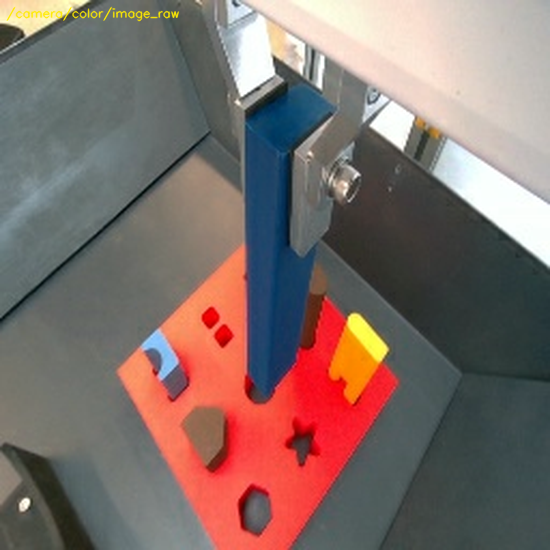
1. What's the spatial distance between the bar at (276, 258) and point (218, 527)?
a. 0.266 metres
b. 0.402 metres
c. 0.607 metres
a
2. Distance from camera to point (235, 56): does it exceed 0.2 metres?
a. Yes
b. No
b
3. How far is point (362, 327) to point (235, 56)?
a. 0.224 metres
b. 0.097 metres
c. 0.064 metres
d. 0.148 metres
a
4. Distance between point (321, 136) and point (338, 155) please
0.009 metres
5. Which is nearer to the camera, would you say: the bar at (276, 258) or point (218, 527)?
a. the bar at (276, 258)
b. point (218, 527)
a
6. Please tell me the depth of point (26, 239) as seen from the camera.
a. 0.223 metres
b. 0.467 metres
b
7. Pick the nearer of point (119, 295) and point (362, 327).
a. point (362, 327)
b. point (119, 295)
a
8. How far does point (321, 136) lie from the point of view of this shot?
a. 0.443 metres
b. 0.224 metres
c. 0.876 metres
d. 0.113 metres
d
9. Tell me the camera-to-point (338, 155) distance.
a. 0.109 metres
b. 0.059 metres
a
